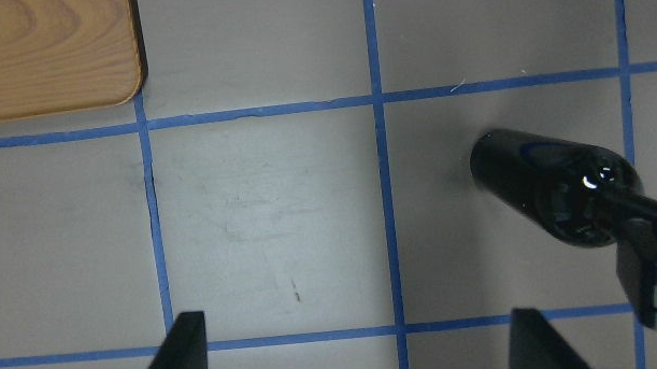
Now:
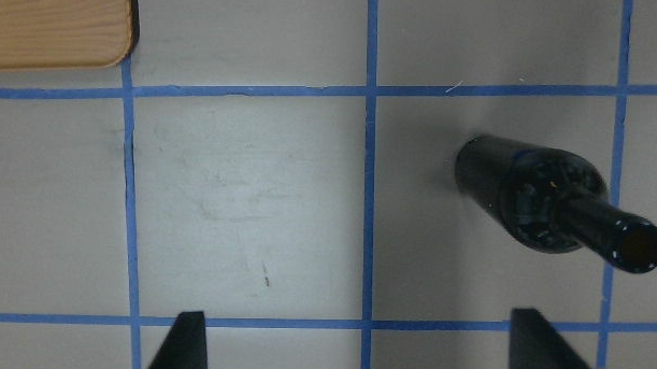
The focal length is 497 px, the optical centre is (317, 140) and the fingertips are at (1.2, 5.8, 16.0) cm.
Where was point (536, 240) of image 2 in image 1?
[573, 235]
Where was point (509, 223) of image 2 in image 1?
[545, 221]
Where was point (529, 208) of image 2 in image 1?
[565, 205]
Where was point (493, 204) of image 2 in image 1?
[527, 204]
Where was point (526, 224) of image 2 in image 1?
[562, 221]
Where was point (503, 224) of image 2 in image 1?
[538, 221]
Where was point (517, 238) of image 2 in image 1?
[553, 233]
